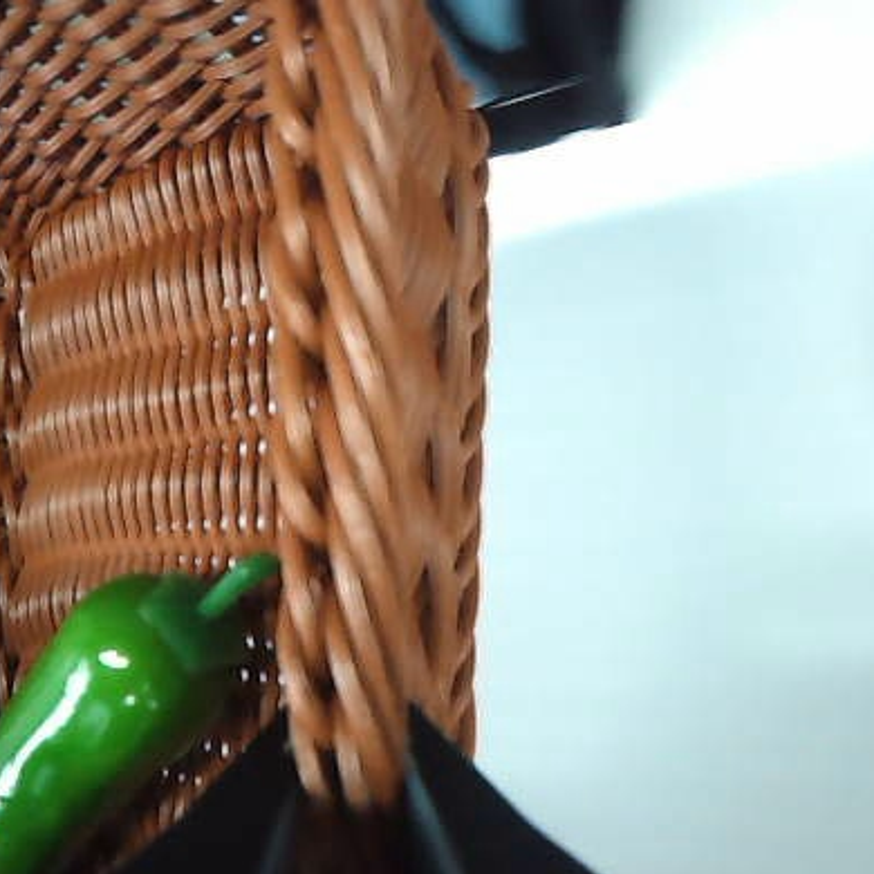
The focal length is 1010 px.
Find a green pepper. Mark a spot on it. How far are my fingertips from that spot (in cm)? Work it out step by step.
Where the fingertips would meet: pixel (357, 777), depth ~ 12.3 cm
Green pepper: pixel (81, 736), depth ~ 17.7 cm
Ahead = object depth - fingertip depth = 17.7 - 12.3 = 5.4 cm
Right of the fingertips ~ -4.8 cm
Down from the fingertips ~ 0.6 cm
Distance = sqrt(ahead**2 + right**2 + down**2) = sqrt(5.4**2 + (-4.8)**2 + 0.6**2) = 7.2 cm
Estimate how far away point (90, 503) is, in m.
0.22
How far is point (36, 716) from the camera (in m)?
0.18
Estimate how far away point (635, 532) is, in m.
0.33
